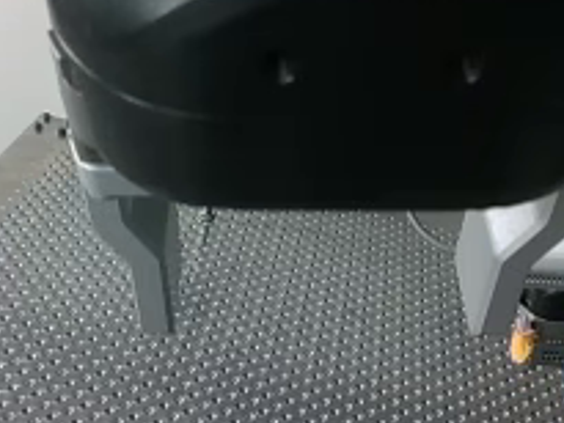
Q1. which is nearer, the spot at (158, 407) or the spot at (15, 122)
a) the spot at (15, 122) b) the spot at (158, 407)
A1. b)

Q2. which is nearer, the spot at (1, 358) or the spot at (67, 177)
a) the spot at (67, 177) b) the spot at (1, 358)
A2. b)

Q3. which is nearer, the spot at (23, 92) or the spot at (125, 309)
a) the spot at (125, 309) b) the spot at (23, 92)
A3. a)

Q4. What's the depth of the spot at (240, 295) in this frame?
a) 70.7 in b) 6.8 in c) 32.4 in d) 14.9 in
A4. c)

